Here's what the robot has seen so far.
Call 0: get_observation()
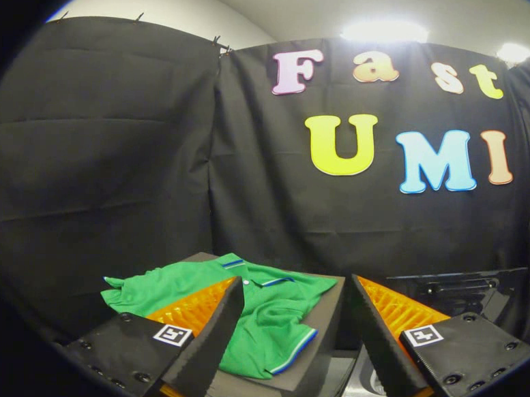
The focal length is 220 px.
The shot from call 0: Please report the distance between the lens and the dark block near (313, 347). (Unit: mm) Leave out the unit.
208
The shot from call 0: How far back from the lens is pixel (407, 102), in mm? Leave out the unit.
766
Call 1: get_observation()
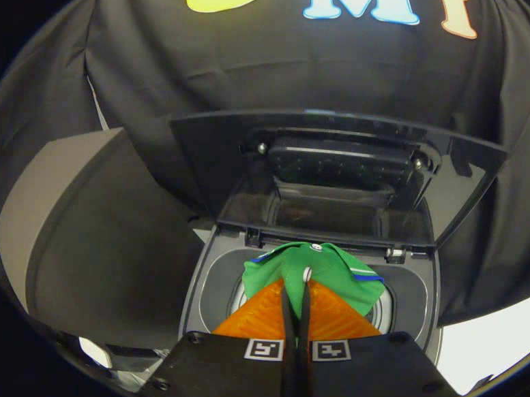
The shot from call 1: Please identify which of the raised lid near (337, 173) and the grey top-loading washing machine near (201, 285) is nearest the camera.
raised lid
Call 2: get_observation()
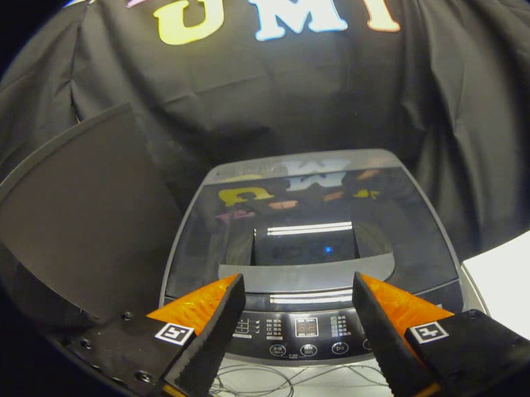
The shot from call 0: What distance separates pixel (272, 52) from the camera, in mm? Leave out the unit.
997
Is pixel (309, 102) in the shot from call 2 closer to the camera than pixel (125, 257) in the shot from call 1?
nope
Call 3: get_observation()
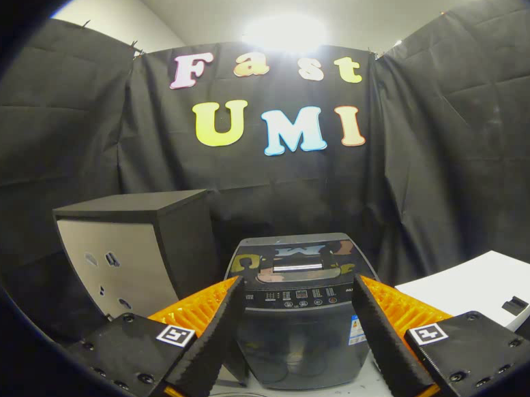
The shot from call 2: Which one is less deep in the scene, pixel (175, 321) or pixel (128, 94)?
pixel (175, 321)
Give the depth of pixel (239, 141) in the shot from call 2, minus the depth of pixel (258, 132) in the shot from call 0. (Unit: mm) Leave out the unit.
-157
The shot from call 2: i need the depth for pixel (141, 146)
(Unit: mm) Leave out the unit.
336
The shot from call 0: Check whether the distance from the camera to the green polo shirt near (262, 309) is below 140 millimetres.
nope
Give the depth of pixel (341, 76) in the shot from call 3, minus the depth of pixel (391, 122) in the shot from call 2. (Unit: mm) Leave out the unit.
422
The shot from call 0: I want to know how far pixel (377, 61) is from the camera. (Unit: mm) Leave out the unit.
803
